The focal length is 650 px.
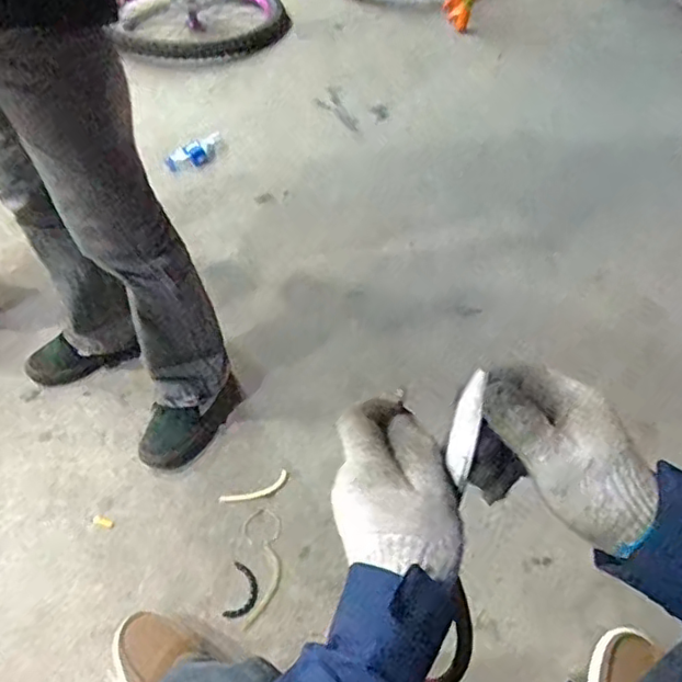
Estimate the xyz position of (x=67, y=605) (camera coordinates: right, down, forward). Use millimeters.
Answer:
(-413, 400, 987)

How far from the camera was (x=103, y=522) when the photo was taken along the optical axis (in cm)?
106.9

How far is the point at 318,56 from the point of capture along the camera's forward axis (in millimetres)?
2018

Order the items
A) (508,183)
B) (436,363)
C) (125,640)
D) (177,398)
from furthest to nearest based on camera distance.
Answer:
(508,183) → (436,363) → (177,398) → (125,640)

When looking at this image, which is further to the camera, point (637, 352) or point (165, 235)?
point (637, 352)

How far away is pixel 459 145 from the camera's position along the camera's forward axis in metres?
1.547

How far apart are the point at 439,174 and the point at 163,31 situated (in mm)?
1269

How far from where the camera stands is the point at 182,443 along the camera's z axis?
45.14 inches

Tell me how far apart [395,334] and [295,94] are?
1063 millimetres

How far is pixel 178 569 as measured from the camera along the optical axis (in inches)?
39.71

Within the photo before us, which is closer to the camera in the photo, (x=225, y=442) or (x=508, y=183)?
(x=225, y=442)

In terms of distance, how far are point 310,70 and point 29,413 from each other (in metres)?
1.337

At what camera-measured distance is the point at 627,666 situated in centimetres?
87.5

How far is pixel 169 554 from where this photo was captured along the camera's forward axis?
1026 millimetres

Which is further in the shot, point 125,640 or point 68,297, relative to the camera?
point 68,297

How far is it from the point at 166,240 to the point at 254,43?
1478 mm

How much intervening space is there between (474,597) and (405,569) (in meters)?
0.572

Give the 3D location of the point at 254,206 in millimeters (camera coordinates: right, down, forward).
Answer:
(-207, -323, 1571)

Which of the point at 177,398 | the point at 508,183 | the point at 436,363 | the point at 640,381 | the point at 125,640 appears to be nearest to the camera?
the point at 125,640

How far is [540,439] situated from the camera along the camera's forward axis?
1.330ft

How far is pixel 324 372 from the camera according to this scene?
1.247 metres

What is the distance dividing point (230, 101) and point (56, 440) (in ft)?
4.170

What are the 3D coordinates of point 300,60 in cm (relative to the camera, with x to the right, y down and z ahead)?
(-12.5, -87.3, 203.4)
